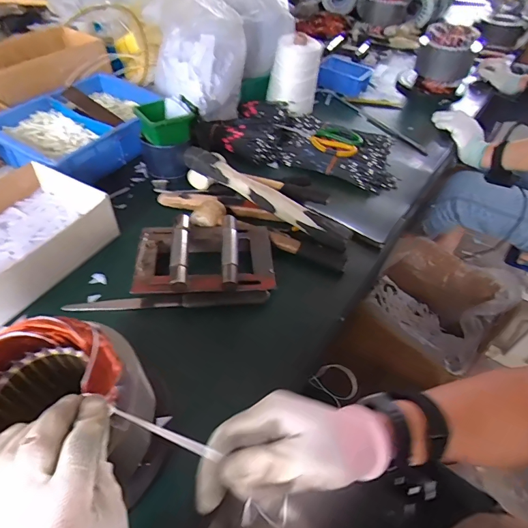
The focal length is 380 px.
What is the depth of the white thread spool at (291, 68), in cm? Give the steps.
Endpoints: (303, 33), (289, 110)
Actual size ~ 18.4 cm
Apparent size = sqrt((303 - 289)**2 + (110 - 33)**2) = 78 px
Distance = focal length * actual size / apparent size = 380 * 18.4 / 78 = 89.6 cm
